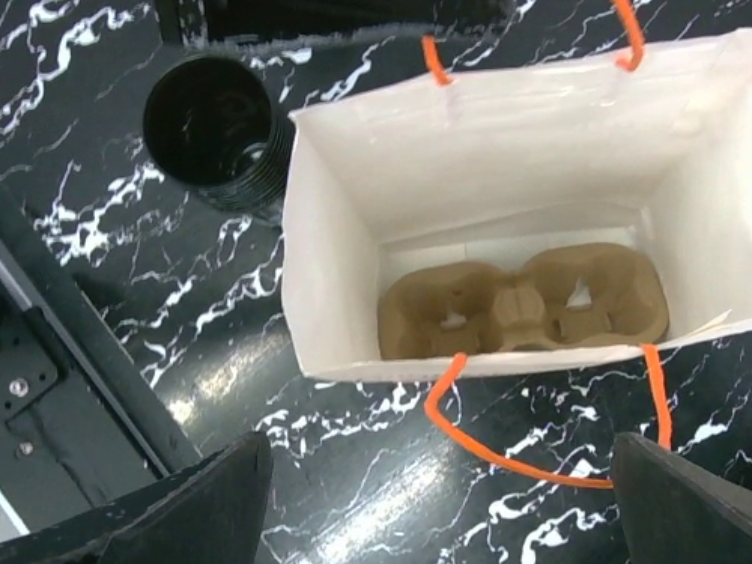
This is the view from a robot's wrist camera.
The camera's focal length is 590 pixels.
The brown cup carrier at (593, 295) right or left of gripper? right
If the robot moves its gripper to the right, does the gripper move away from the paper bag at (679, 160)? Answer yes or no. no
